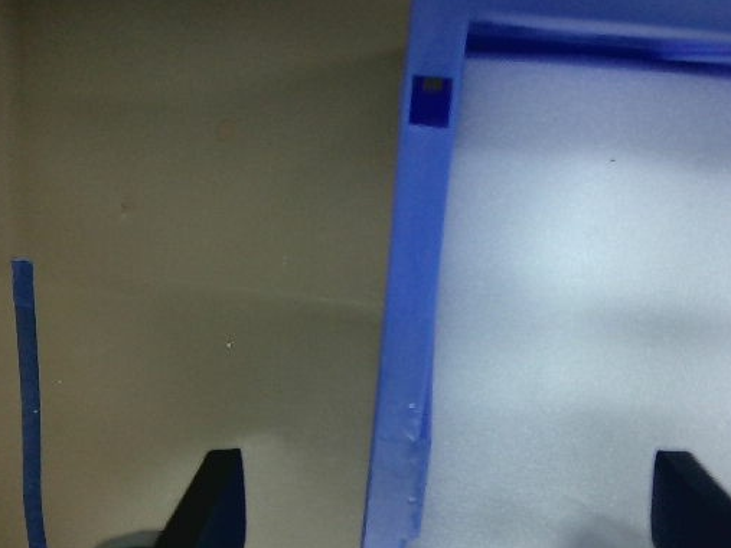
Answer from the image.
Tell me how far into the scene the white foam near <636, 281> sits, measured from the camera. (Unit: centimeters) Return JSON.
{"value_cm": 26.0}
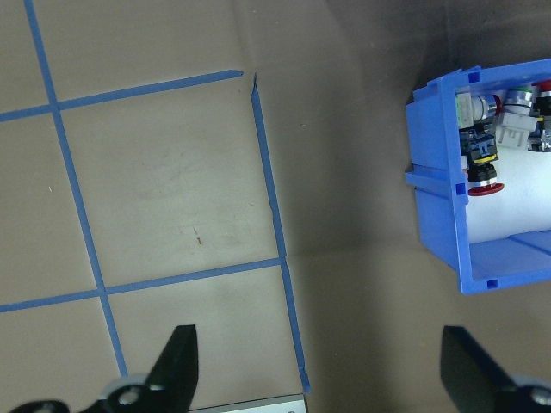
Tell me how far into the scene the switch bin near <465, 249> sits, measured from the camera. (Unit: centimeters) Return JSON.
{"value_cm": 37.1}
